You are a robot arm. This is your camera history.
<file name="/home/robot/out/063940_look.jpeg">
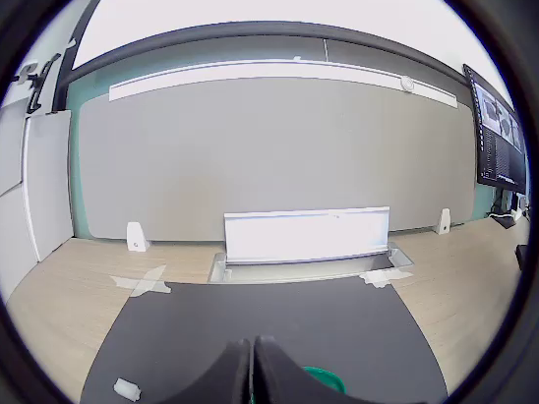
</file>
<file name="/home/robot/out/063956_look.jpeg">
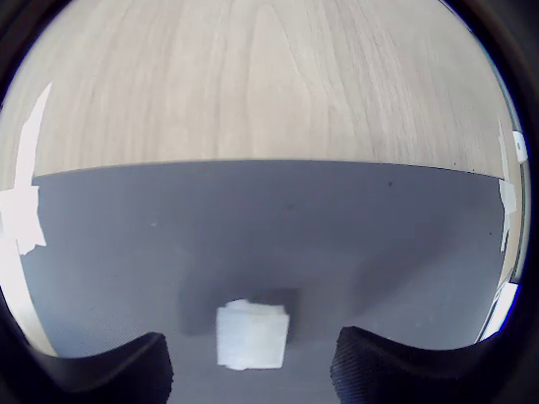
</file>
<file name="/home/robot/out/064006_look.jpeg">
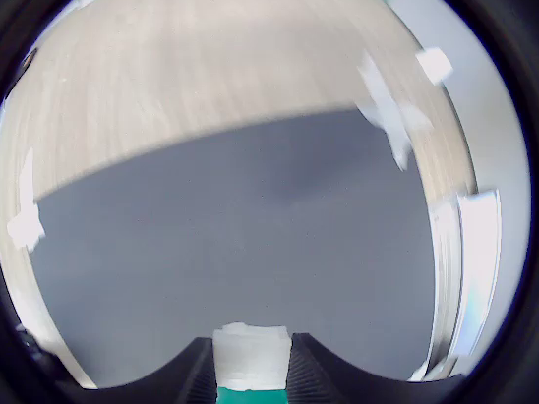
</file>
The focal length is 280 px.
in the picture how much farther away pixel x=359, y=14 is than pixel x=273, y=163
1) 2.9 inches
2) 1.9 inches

2) 1.9 inches

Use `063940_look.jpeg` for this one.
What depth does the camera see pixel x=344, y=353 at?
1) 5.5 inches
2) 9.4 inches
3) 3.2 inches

2) 9.4 inches

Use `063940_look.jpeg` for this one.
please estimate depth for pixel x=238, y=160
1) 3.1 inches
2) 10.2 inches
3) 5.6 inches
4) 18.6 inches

4) 18.6 inches

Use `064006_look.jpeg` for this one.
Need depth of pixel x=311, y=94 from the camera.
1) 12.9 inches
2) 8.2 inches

2) 8.2 inches

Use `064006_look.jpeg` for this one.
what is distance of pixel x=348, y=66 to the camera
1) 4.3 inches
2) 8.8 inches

2) 8.8 inches

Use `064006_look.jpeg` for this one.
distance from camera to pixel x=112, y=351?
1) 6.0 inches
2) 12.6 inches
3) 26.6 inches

1) 6.0 inches

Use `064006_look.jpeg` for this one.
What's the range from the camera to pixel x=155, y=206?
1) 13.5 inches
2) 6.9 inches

2) 6.9 inches

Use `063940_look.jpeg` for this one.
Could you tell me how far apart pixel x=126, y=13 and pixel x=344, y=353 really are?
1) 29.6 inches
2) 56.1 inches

1) 29.6 inches

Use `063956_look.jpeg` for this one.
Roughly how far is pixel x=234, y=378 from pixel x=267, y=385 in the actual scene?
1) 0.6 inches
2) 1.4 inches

1) 0.6 inches

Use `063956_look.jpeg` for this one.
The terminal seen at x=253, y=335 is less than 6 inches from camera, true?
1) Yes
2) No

1) Yes

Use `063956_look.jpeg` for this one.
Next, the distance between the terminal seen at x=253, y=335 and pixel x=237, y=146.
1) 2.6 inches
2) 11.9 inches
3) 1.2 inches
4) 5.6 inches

1) 2.6 inches

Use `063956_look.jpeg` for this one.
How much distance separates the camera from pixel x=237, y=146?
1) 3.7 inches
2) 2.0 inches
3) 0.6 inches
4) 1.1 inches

1) 3.7 inches

